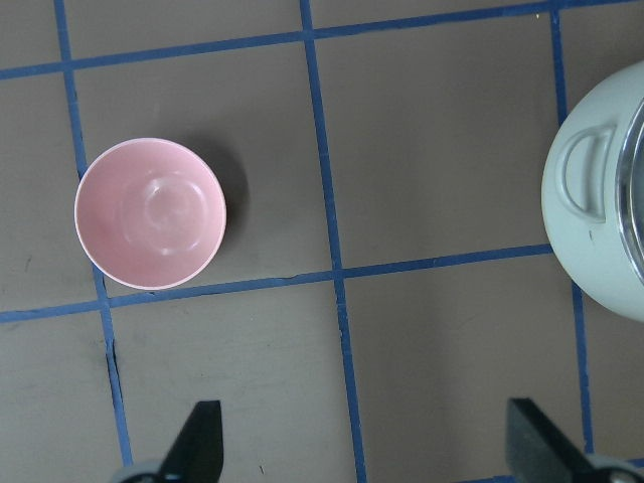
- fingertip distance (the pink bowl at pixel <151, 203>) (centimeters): 36
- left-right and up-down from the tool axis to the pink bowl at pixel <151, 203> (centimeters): left: 18 and up: 6
